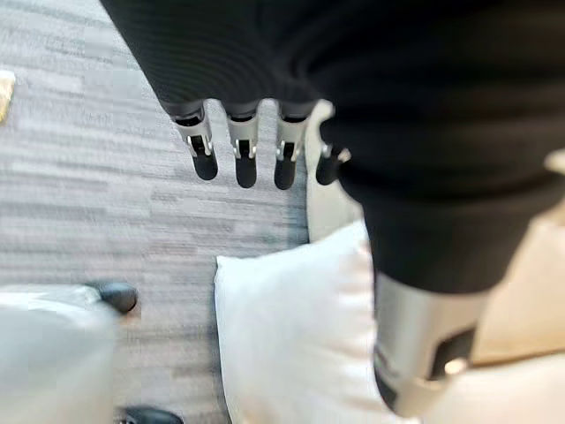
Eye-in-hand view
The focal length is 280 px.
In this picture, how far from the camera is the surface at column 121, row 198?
56.4 cm
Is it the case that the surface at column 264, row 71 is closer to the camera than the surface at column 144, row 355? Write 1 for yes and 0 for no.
1
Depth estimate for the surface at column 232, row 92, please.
8.8 cm
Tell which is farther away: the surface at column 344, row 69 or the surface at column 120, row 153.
the surface at column 120, row 153
